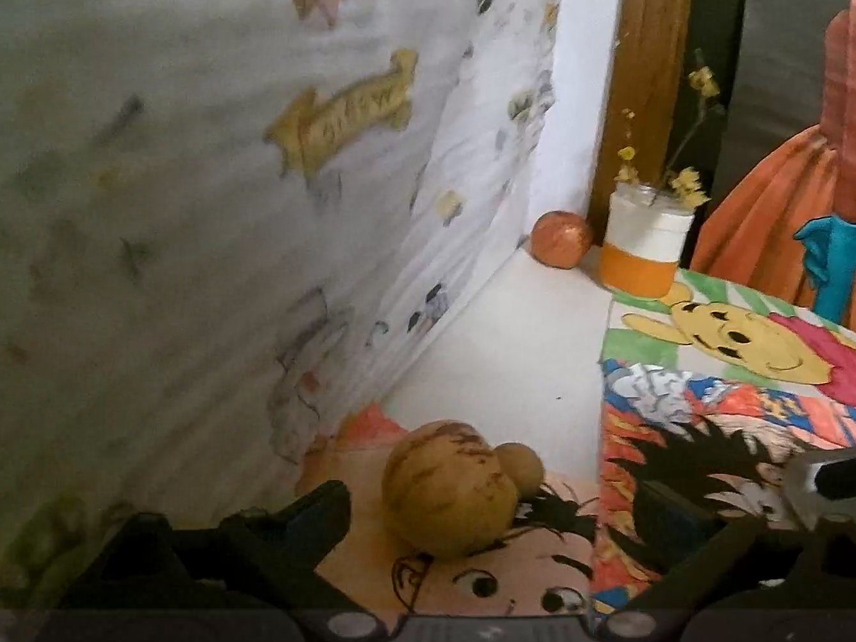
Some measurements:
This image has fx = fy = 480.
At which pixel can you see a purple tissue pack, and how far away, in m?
Purple tissue pack not visible

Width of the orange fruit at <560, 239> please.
Roughly 0.061 m

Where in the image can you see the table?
<520, 344>

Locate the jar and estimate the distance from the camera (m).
<645, 247>, 0.420 m

